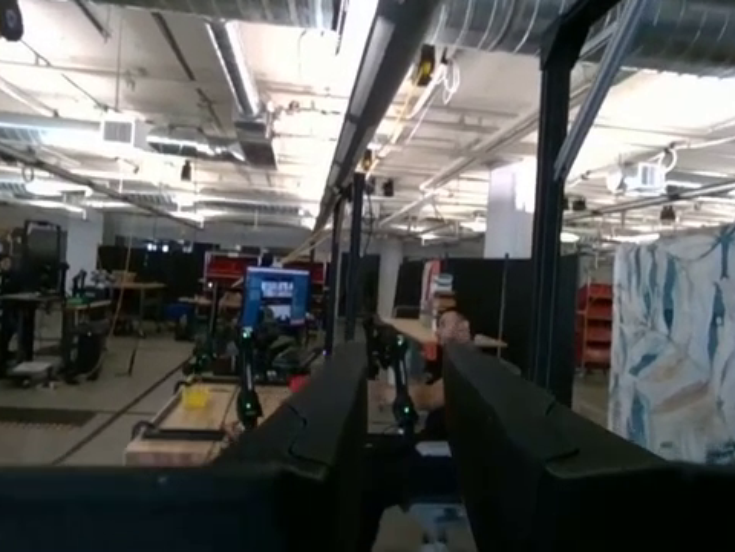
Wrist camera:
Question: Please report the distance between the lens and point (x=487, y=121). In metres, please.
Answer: Roughly 4.603 m

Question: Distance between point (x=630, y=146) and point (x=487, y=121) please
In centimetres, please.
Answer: Roughly 139.4 cm

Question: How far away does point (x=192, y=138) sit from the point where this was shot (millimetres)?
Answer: Roughly 5060 mm

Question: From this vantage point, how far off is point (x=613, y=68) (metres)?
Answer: Roughly 0.639 m

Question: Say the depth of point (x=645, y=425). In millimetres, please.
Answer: Roughly 2397 mm

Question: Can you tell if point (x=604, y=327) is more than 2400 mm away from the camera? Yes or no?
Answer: Yes

